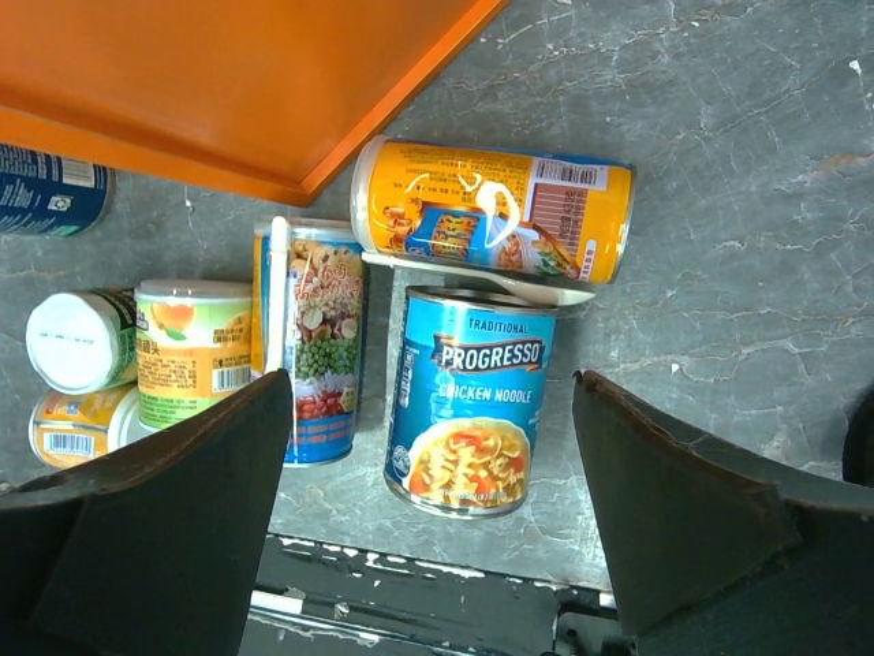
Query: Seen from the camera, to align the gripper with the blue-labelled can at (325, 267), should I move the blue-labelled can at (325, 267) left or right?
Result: right
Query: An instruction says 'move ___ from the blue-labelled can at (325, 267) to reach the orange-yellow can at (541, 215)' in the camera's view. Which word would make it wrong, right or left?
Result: left
